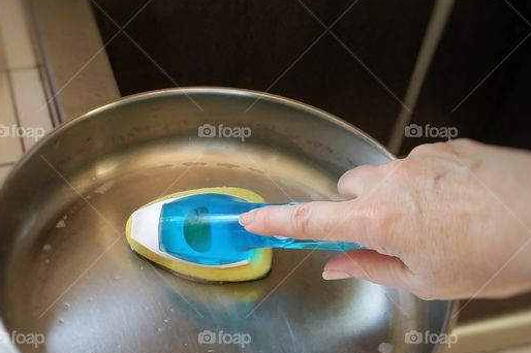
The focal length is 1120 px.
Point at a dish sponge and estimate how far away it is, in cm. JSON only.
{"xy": [208, 271], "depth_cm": 76.7}
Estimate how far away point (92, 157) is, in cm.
81.5
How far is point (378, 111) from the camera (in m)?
0.963
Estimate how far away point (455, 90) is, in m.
1.013
